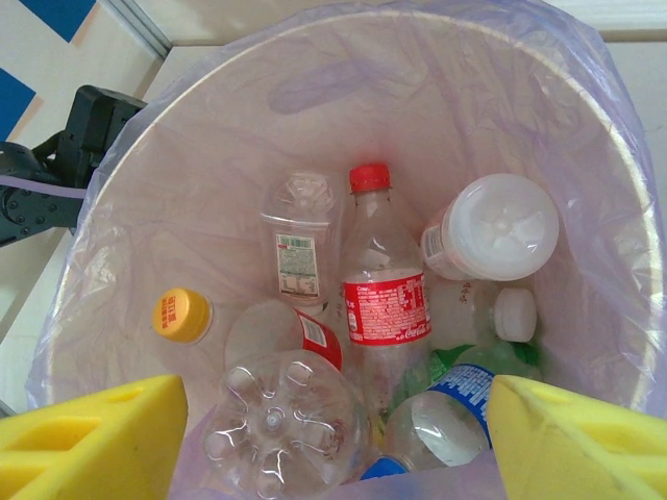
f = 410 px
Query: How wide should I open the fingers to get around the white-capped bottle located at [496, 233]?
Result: Approx. 0.055 m
